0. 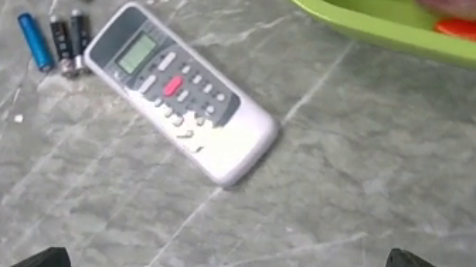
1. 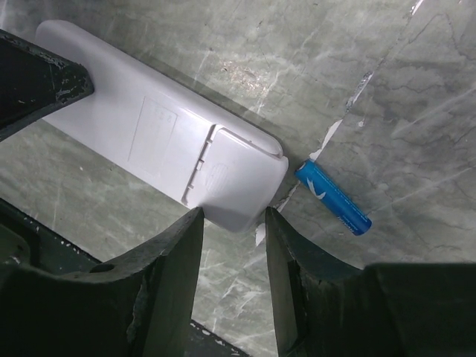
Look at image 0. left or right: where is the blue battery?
Left

